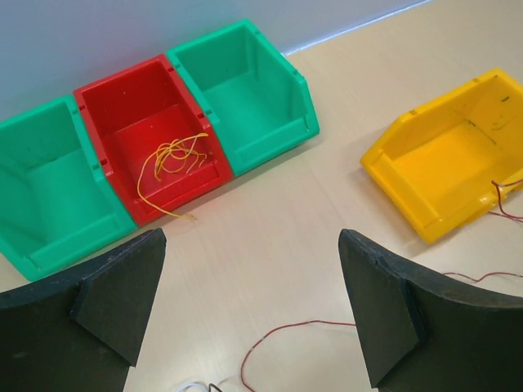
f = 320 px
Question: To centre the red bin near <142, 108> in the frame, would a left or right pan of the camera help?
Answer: left

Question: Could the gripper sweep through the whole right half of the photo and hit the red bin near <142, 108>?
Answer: no

